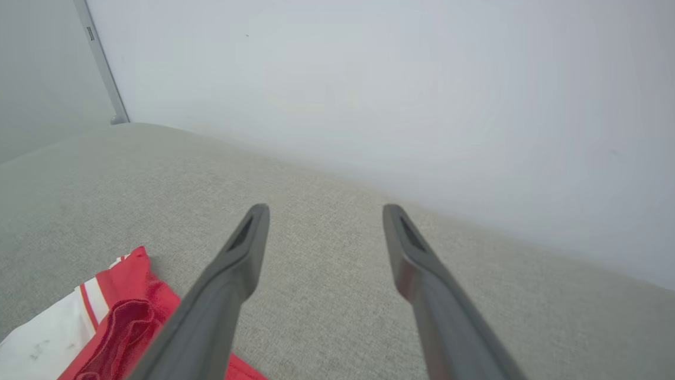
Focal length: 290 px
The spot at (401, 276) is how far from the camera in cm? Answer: Approx. 9 centimeters.
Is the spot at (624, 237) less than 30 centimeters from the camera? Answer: No.
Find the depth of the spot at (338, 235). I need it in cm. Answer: Approx. 33 centimeters.
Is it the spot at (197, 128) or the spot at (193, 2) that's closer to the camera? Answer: The spot at (193, 2).
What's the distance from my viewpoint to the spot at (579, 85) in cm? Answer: Approx. 40 centimeters.
